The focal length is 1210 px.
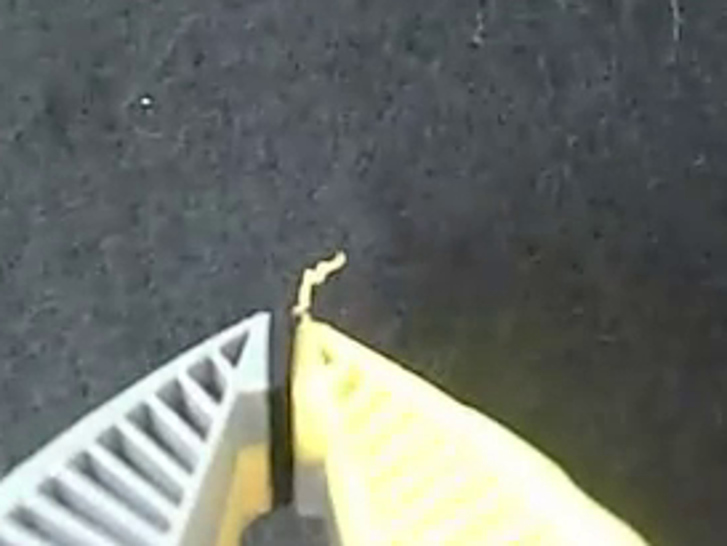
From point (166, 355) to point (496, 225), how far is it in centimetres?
4.5

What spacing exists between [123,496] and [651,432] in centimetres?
6.5

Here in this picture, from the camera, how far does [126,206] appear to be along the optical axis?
157 mm

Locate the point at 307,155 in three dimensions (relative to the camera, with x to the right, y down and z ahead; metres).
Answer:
(-0.007, -0.015, 0.152)

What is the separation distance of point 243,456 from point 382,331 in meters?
0.04

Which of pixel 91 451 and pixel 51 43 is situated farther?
pixel 51 43

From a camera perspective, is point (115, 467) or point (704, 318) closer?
point (115, 467)

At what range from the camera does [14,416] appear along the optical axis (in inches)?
6.25

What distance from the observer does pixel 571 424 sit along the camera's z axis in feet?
0.47

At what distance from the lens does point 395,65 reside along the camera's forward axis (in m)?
0.15

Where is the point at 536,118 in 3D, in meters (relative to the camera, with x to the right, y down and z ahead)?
(0.021, -0.019, 0.146)

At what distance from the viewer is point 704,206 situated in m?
0.14

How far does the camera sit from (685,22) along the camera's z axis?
143 mm

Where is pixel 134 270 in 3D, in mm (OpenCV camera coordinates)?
(-30, 0, 156)

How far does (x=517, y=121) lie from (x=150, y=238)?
0.162 feet

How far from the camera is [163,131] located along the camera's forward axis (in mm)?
156

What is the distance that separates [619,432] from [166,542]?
2.50 inches

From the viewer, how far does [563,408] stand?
0.14 metres

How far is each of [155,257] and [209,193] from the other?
11mm

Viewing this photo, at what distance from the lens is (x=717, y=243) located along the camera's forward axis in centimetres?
14.1

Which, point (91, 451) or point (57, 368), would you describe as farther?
point (57, 368)
